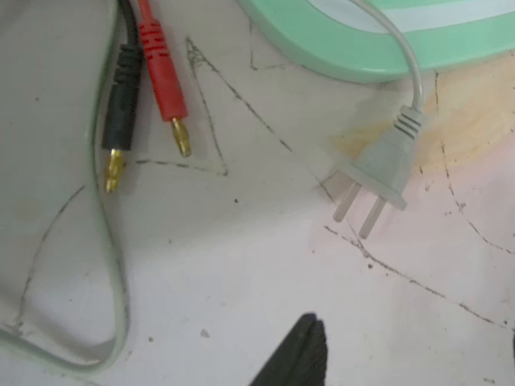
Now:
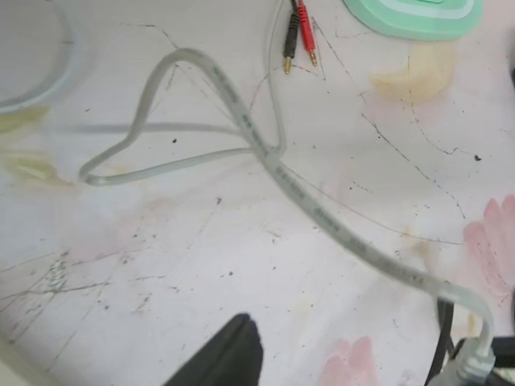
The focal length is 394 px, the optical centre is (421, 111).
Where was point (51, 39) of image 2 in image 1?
out of view
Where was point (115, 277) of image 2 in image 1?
out of view
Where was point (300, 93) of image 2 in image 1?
[166, 216]
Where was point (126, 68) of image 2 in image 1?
out of view
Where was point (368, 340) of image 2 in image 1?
out of view
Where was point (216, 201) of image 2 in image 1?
out of view
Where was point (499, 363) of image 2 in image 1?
out of view
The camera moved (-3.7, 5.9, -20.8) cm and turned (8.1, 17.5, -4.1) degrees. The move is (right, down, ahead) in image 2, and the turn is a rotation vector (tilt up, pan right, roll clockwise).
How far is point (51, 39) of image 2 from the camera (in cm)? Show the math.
Match in image 1: out of view, so can't triangulate
Depth ~ 21.6 cm
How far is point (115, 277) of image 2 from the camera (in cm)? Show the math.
Match in image 1: out of view, so can't triangulate
Depth ~ 21.7 cm
